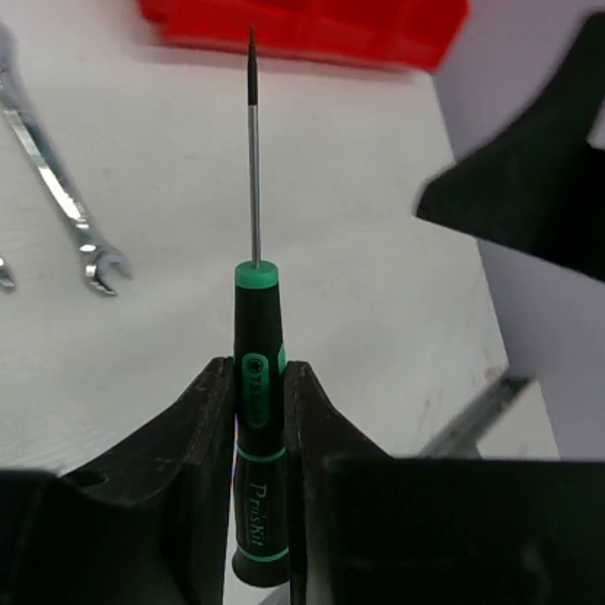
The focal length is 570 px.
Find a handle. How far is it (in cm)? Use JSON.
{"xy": [257, 391], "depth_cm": 13.7}
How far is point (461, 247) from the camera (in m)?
0.66
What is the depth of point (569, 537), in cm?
3.2
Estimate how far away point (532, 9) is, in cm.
61.6
